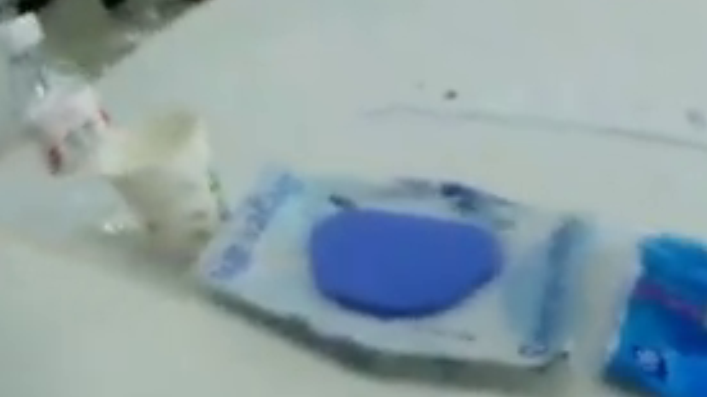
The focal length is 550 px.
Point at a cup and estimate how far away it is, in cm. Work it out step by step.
Position in the image: (170, 139)
Edge pixels: (145, 125), (181, 256)
Span in the image = sqrt((181 - 145)**2 + (256 - 125)**2) = 136 px
Physical span ~ 9.0 cm
Distance = focal length * physical span / span in the image = 550 * 9.0 / 136 = 36.4 cm
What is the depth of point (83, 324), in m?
0.338
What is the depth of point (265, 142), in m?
0.442
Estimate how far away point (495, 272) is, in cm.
26.6
